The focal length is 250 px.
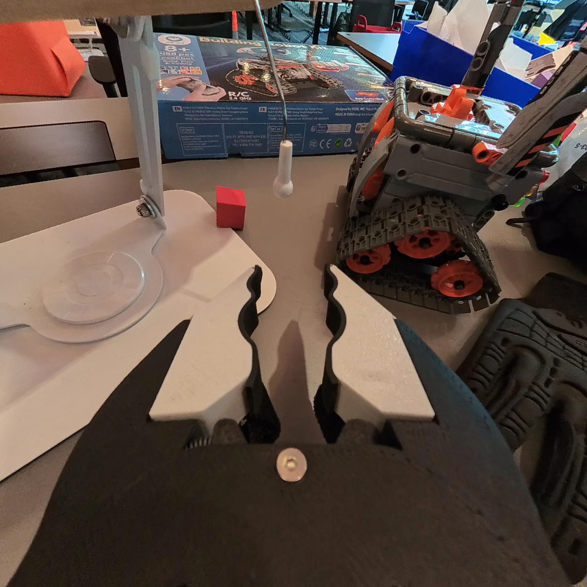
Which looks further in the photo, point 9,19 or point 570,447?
point 570,447

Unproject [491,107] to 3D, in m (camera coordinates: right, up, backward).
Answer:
(0.137, 0.128, -0.170)

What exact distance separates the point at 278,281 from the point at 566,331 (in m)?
0.23

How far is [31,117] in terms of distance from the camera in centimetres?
29.5

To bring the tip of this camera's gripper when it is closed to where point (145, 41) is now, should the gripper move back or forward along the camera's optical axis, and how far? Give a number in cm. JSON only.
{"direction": "back", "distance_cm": 5.3}

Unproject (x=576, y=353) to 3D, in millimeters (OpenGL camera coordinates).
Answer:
(201, -42, -175)

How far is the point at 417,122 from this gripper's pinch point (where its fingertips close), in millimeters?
108

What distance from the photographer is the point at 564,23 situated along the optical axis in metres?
2.36

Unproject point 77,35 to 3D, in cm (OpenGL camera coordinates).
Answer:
(-105.4, 125.8, -120.3)

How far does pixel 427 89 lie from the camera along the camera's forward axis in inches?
6.91

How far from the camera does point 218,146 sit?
285 mm

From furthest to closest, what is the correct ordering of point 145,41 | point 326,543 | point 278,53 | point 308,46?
point 308,46, point 278,53, point 145,41, point 326,543

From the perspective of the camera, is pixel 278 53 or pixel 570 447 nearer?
pixel 570 447

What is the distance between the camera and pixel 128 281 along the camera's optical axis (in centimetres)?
18.0

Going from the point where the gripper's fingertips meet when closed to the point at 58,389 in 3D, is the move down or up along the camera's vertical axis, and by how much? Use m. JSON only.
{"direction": "down", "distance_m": 0.072}

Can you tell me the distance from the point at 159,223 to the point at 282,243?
0.355 feet

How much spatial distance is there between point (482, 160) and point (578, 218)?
20.9cm

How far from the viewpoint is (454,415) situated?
62mm

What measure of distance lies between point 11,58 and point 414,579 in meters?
1.72

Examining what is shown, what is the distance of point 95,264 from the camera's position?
0.18m

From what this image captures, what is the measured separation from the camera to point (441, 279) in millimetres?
200

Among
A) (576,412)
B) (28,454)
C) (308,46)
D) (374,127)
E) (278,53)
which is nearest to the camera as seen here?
(28,454)

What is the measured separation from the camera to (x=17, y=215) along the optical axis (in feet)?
0.70

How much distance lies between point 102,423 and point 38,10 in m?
0.11

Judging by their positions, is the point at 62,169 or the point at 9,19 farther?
the point at 62,169

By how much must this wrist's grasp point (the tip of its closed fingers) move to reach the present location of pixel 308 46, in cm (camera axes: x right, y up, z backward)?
(2.4, 37.9, -24.2)
